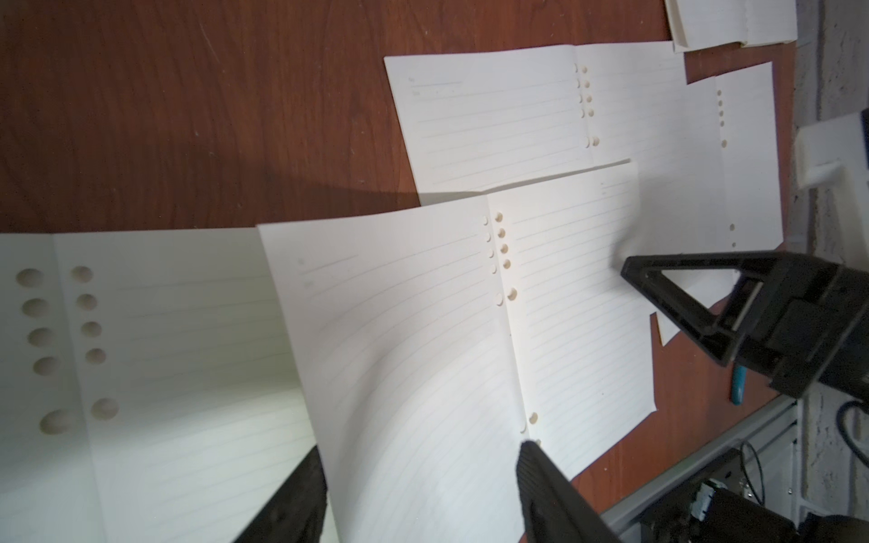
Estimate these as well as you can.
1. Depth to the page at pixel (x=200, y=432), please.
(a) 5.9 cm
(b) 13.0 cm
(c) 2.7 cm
(b) 13.0 cm
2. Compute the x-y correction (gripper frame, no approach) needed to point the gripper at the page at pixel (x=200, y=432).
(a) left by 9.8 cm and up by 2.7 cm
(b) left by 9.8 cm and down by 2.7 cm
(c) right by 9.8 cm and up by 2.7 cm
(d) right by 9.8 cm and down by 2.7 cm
(b) left by 9.8 cm and down by 2.7 cm
